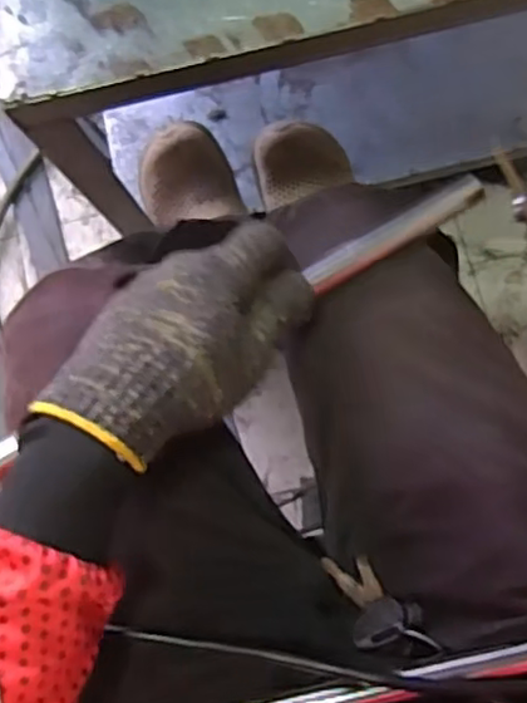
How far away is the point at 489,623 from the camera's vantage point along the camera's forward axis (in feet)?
1.385

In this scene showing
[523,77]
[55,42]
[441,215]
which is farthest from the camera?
[523,77]

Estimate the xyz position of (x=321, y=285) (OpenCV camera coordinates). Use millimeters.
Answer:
(33, -38, 425)

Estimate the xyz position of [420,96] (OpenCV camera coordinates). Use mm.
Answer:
(197, -319, 910)

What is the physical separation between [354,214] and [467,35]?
55.4 centimetres

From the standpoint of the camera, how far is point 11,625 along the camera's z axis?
0.329 metres

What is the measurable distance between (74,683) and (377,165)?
70.1 centimetres

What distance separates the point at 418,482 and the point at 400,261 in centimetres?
12.5

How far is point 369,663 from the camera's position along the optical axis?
0.435m

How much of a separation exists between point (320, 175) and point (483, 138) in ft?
0.730

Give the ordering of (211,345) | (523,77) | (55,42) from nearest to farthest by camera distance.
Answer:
(211,345)
(55,42)
(523,77)

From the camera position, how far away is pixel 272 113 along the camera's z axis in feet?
3.011

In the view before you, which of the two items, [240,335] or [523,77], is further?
[523,77]

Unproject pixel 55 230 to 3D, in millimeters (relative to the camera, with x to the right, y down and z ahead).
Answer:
(-294, -174, 1066)

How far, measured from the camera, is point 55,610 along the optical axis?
0.338m

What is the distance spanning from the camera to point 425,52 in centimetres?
90.7

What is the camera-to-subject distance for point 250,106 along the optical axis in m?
0.918

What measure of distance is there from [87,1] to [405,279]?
0.308 meters

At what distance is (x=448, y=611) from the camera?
0.430 metres

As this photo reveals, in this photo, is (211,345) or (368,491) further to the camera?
(368,491)

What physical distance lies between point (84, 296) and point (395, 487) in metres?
0.216

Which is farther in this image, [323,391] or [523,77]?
[523,77]

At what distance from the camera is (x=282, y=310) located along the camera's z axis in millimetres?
406
